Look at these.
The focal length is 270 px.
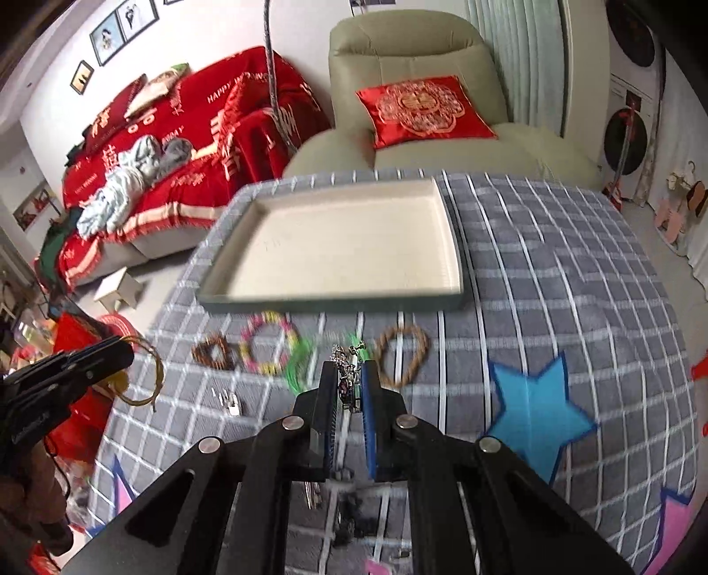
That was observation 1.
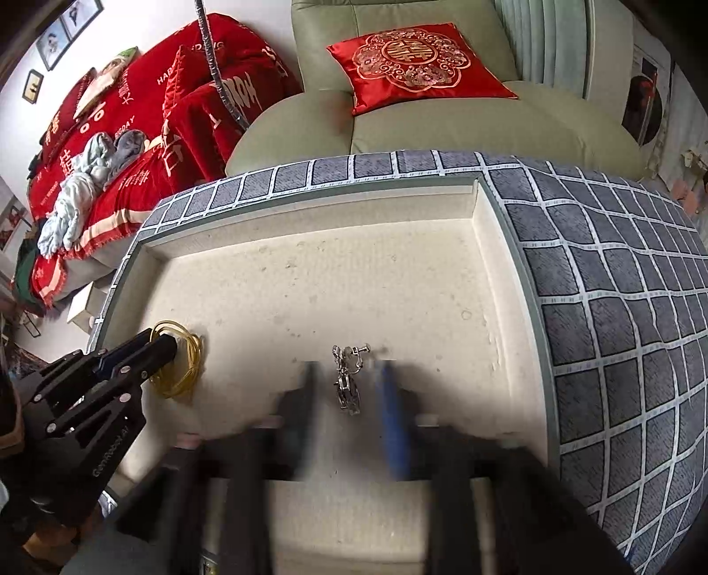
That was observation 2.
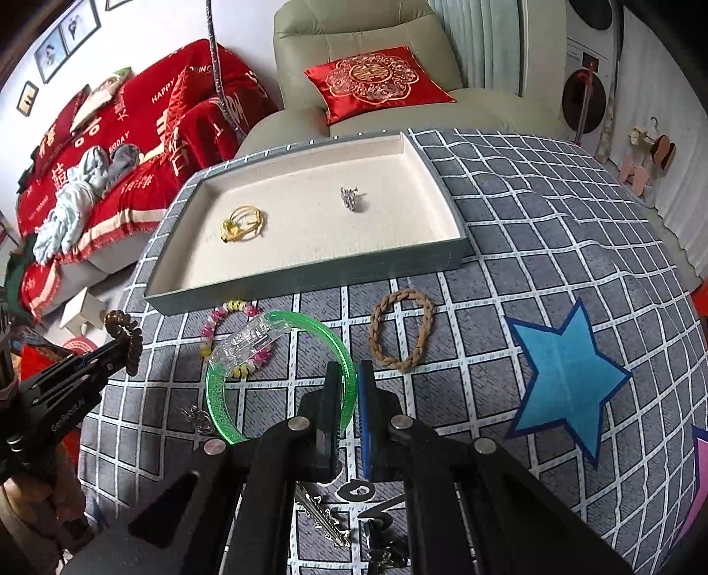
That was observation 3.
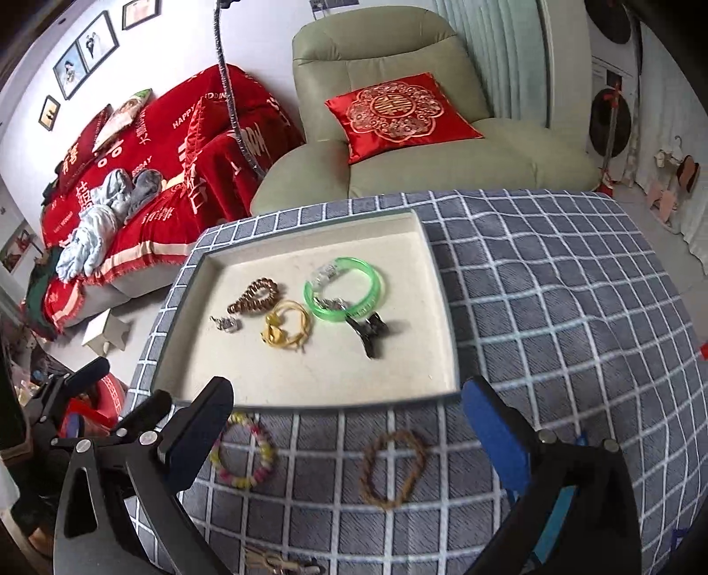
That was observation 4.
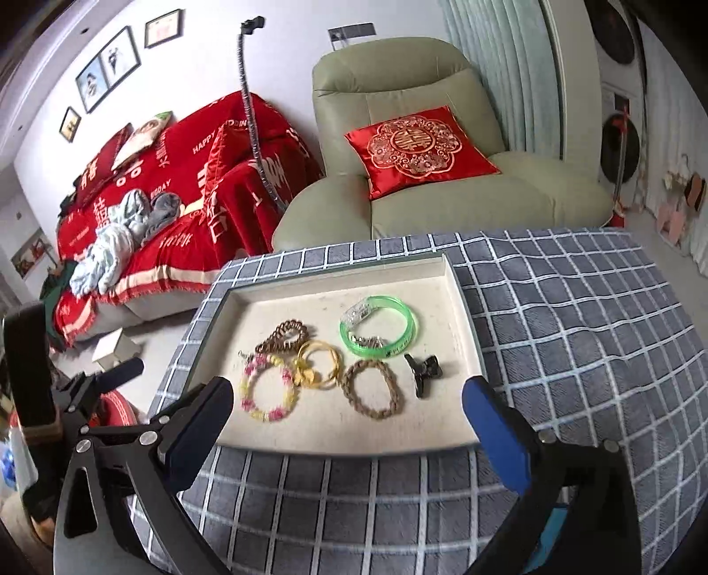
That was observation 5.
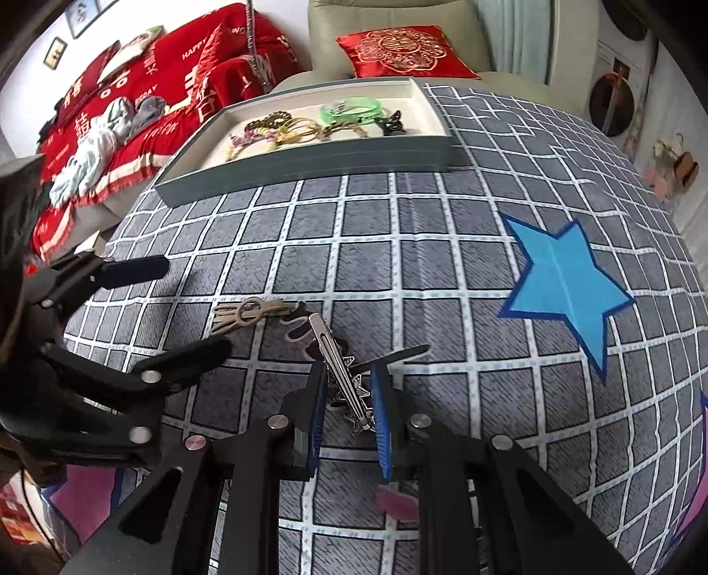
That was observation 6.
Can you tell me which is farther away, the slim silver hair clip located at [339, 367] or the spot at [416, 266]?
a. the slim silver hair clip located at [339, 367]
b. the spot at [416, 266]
b. the spot at [416, 266]
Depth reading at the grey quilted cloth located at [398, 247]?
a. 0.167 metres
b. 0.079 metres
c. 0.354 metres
a. 0.167 metres
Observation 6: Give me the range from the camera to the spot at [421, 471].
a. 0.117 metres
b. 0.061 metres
b. 0.061 metres
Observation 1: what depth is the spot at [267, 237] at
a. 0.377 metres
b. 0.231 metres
a. 0.377 metres
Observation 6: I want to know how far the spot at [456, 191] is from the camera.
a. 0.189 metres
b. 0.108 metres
a. 0.189 metres
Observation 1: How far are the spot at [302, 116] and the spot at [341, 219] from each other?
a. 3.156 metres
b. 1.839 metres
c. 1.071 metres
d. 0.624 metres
c. 1.071 metres
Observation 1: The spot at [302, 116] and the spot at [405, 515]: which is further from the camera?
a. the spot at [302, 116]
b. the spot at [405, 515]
a. the spot at [302, 116]
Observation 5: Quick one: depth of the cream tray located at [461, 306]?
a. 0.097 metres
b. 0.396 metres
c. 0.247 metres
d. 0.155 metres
c. 0.247 metres
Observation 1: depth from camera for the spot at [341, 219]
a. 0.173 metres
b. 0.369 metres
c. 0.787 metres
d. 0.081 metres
b. 0.369 metres
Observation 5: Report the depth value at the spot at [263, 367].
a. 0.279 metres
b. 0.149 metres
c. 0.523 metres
a. 0.279 metres
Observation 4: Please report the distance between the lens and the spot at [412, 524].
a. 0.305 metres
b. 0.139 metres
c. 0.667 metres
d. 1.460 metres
b. 0.139 metres
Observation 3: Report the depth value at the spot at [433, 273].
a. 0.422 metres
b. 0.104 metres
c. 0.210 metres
c. 0.210 metres
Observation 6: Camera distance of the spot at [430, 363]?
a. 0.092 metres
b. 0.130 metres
b. 0.130 metres
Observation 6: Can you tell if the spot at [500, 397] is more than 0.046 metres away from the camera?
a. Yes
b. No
a. Yes
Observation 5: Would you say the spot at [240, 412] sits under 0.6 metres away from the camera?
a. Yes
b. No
a. Yes
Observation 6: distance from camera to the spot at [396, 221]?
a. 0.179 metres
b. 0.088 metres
a. 0.179 metres
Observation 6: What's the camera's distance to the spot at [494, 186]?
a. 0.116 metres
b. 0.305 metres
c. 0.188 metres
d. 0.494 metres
c. 0.188 metres
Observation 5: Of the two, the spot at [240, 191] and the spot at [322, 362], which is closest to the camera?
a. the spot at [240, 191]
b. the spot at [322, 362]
b. the spot at [322, 362]
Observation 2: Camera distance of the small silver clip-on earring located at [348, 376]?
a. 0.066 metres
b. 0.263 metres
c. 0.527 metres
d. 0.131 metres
d. 0.131 metres
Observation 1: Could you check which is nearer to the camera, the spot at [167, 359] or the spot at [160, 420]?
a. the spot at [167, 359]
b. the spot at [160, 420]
b. the spot at [160, 420]
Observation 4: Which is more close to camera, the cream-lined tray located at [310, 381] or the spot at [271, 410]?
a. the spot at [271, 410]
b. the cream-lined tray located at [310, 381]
a. the spot at [271, 410]
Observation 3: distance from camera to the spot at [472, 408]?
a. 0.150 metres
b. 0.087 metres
a. 0.150 metres
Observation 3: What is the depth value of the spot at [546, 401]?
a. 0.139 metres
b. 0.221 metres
a. 0.139 metres
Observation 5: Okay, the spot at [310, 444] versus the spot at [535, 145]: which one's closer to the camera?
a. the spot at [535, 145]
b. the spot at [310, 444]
b. the spot at [310, 444]
